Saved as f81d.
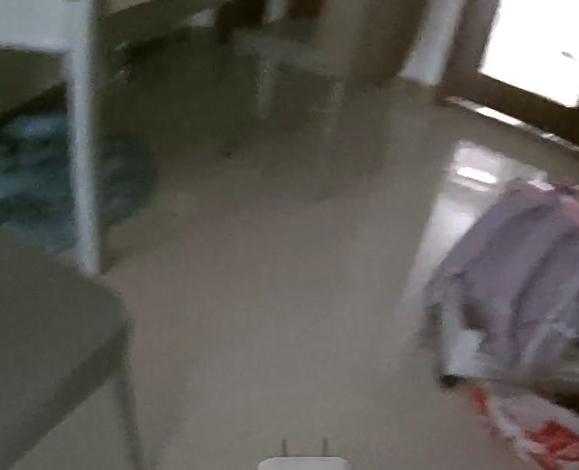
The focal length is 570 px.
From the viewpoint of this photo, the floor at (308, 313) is 4.3ft away.
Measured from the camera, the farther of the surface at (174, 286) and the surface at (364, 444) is the surface at (174, 286).
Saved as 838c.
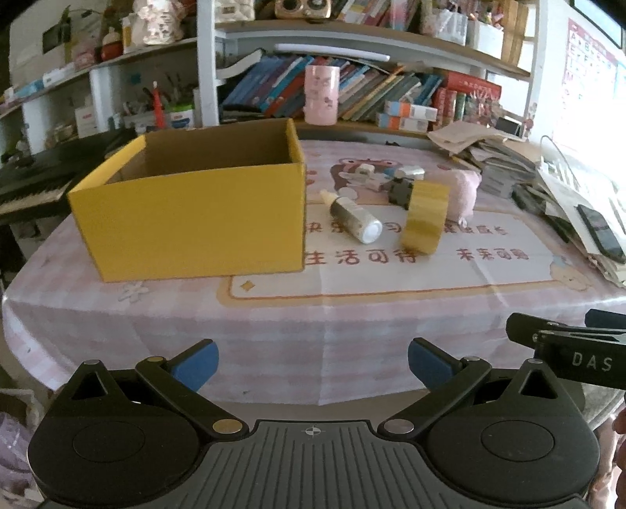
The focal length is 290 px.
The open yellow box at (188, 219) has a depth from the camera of 0.9ft.
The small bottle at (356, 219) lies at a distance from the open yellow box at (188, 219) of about 0.6ft.
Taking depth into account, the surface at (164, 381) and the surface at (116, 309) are 0.8ft apart.
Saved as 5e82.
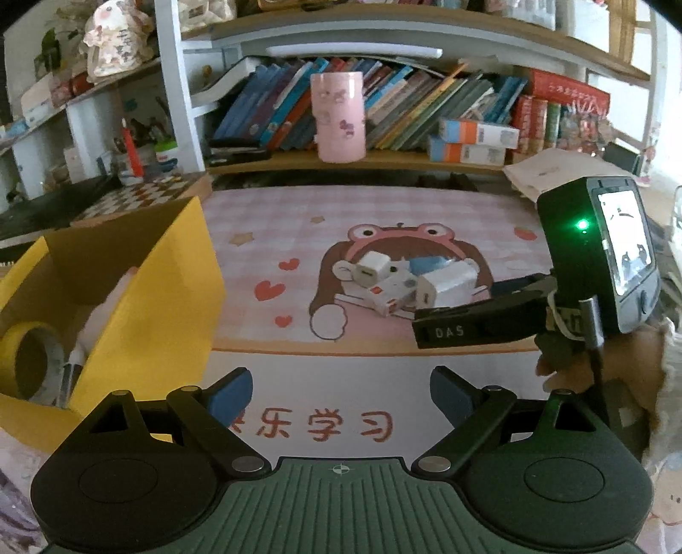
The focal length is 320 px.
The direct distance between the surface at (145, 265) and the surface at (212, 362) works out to 0.4ft.
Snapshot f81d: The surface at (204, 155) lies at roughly 5.9ft from the camera.
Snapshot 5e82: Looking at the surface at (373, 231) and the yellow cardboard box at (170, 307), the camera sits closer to the yellow cardboard box at (170, 307).
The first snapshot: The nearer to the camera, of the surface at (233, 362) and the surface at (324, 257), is the surface at (233, 362).
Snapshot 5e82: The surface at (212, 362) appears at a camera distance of 0.9ft.
